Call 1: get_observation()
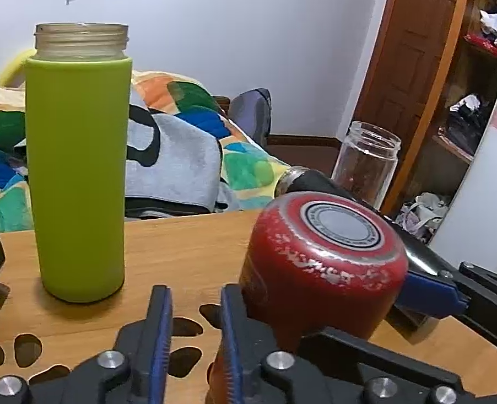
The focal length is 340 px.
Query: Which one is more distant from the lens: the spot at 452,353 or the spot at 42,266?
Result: I think the spot at 452,353.
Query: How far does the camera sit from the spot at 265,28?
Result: 181.8 cm from the camera.
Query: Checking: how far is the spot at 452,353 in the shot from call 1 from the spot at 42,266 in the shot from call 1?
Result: My estimate is 34.5 cm.
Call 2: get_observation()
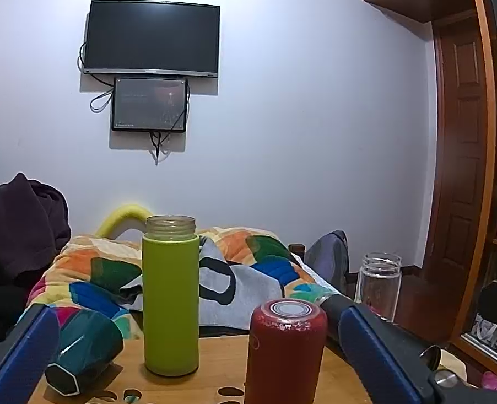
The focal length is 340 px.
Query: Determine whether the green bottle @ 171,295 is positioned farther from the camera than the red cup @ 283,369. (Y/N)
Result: Y
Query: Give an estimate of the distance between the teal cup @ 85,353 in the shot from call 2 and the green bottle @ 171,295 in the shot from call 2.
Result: About 11.0 cm.
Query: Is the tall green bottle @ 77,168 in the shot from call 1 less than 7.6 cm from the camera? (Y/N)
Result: N
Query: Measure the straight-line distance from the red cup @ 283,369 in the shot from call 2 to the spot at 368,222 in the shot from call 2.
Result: It comes to 223.3 cm.
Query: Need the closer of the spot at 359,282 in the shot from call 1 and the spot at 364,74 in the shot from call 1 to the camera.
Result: Should be the spot at 359,282 in the shot from call 1.
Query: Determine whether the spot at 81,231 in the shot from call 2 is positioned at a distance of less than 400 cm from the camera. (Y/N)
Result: Y
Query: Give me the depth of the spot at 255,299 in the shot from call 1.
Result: That's 11.2 cm.
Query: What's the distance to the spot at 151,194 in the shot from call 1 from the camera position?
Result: Somewhere near 41.9 cm.
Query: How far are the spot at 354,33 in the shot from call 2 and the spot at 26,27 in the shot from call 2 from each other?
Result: Approximately 209.9 cm.
